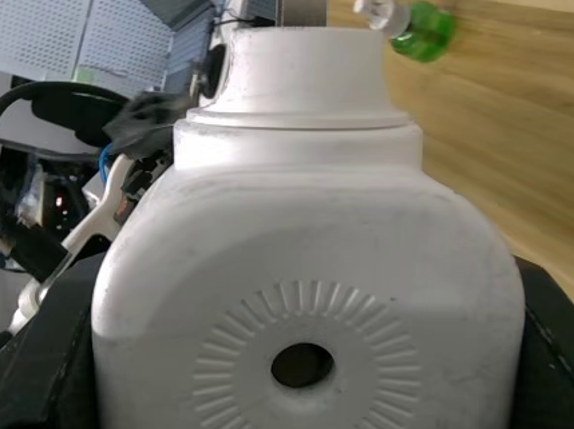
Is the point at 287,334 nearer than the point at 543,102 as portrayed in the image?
Yes

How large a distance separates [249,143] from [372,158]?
0.016 meters

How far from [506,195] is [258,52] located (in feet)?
1.076

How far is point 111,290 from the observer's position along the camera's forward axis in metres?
0.063

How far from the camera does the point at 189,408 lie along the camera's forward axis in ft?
0.220

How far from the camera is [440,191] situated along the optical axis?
6.9cm

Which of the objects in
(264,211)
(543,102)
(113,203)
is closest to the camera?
(264,211)

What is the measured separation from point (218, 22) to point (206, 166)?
3.623 ft

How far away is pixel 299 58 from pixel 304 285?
0.028 metres

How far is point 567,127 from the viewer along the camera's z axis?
0.332 metres

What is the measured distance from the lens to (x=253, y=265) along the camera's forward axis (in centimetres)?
6.4

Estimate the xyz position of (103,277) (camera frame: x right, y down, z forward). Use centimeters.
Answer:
(-2.3, 0.8, 6.4)

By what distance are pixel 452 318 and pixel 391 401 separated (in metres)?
0.014

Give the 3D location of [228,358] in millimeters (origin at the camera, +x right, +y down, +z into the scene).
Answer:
(-7, 18, 66)

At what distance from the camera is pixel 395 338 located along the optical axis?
68 mm

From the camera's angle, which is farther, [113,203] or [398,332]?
[113,203]

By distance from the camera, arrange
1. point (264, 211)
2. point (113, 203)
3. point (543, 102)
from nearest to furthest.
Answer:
point (264, 211) < point (113, 203) < point (543, 102)

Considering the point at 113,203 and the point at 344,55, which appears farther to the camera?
the point at 113,203

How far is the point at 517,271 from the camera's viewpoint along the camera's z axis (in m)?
0.071

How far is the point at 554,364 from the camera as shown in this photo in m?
0.066

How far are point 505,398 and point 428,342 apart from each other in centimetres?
1.4

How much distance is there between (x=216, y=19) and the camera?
43.89 inches

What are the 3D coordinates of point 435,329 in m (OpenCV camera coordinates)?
(0.018, 0.014, 0.068)
